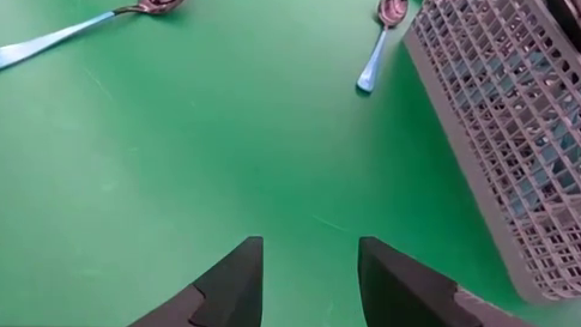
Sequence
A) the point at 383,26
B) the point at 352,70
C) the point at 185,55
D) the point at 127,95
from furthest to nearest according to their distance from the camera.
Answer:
the point at 383,26, the point at 352,70, the point at 185,55, the point at 127,95

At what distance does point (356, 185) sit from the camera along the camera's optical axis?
32.5 cm

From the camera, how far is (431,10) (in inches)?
15.42

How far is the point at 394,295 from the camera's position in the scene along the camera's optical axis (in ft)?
0.262

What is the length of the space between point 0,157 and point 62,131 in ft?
0.140

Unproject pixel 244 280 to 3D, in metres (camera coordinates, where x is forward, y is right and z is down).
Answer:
(0.074, -0.009, 0.023)

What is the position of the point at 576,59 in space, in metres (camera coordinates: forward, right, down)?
(0.284, 0.201, -0.073)

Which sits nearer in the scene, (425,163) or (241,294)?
(241,294)

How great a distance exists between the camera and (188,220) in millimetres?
268

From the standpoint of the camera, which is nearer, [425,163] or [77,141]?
[77,141]

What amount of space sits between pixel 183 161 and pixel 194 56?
112mm

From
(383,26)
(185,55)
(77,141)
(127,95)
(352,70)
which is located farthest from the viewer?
(383,26)

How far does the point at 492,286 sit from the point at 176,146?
27.2 centimetres

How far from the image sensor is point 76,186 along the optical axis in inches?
10.16

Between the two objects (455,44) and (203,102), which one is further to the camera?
(455,44)

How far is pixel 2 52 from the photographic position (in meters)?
0.295

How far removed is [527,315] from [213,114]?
0.296 metres

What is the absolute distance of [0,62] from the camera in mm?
290

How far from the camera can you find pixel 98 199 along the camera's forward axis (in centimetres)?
25.8

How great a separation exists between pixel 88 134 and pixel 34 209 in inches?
2.59

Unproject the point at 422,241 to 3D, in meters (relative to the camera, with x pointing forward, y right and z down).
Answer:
(0.313, 0.105, 0.063)

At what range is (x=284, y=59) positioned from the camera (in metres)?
0.383

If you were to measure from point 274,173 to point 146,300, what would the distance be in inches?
5.22
